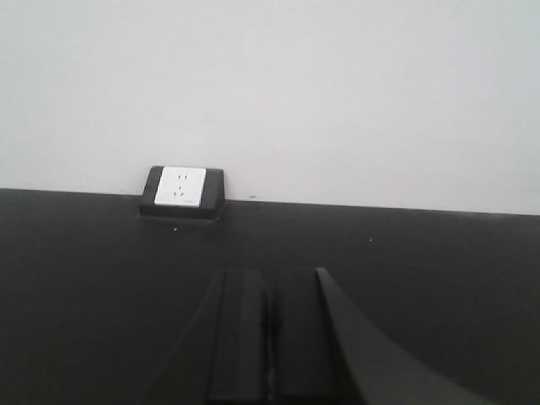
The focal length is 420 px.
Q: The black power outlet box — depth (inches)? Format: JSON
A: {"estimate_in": 31.6}
